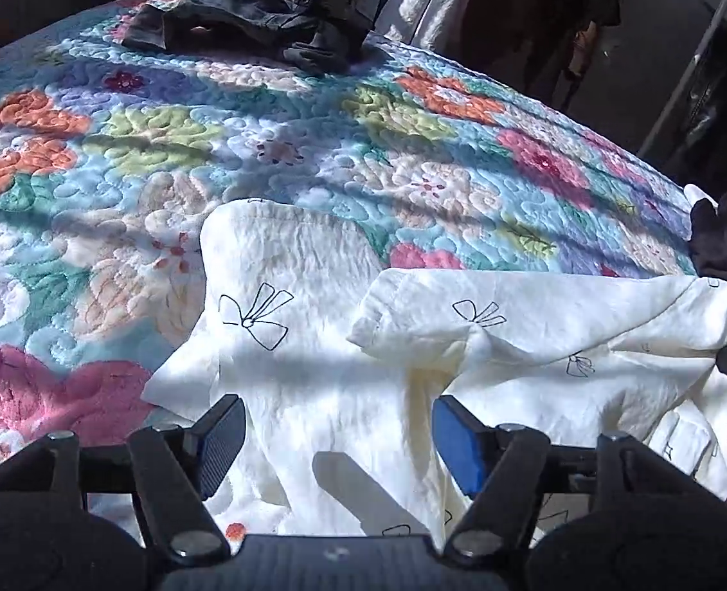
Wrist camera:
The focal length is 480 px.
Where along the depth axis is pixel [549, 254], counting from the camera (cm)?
approximately 45.1 centimeters
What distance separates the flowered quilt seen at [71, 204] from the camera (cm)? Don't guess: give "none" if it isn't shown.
approximately 30.3 centimeters
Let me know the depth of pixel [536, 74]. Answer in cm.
approximately 102.3 centimeters
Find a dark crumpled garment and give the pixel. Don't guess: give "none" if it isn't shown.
[250, 17]
